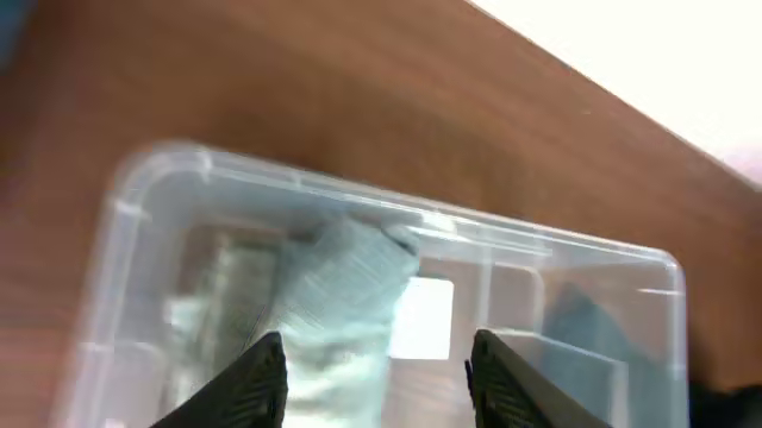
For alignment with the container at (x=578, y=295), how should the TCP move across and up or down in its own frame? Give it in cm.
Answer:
You'd move 20.3 cm right and 17.9 cm down.
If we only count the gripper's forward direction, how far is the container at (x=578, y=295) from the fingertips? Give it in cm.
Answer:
Around 25.2 cm to go.
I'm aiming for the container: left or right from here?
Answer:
My answer: right.
